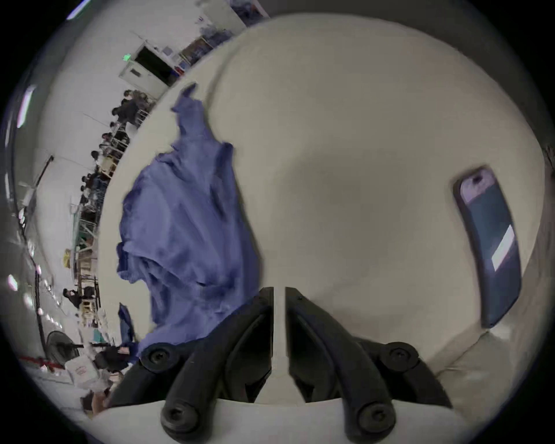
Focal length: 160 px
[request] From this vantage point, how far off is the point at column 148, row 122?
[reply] around 63.4 cm
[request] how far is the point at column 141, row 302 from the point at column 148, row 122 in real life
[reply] around 93.4 cm
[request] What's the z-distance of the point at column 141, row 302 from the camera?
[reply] around 29.7 cm
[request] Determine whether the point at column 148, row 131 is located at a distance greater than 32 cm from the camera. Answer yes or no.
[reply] yes
